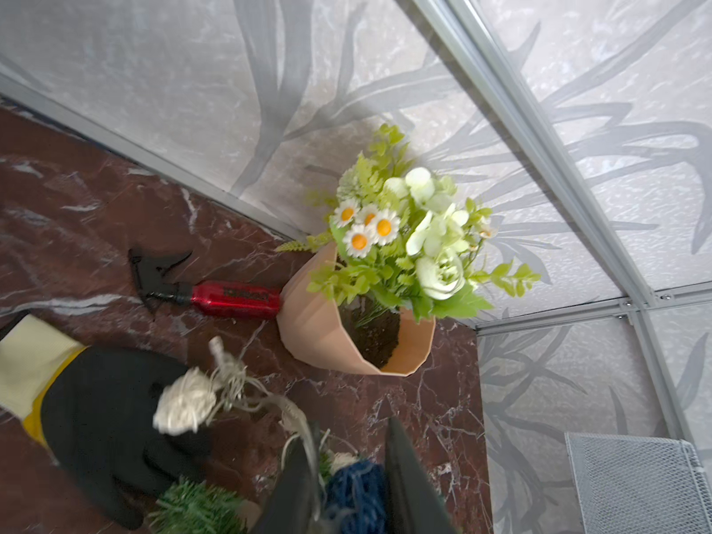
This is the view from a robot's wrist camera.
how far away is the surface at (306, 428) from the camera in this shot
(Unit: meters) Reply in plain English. The depth is 0.09 m.
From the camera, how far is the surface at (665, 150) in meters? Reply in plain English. 0.39 m or so.
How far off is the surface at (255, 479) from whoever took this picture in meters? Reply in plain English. The camera is 0.40 m from the surface at (255, 479).
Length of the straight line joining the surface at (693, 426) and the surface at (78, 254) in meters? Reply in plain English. About 1.05 m apart.
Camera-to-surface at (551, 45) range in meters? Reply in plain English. The depth is 0.29 m.
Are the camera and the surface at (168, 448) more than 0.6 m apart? no
